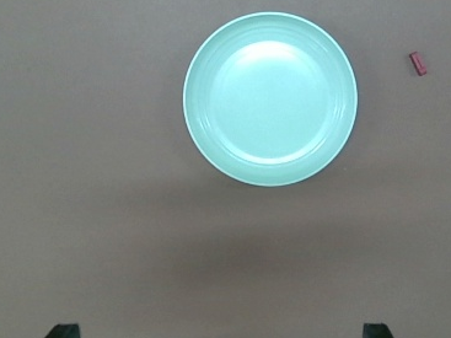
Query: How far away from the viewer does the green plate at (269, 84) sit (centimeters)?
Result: 55.4 cm
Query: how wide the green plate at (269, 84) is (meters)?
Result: 0.196 m
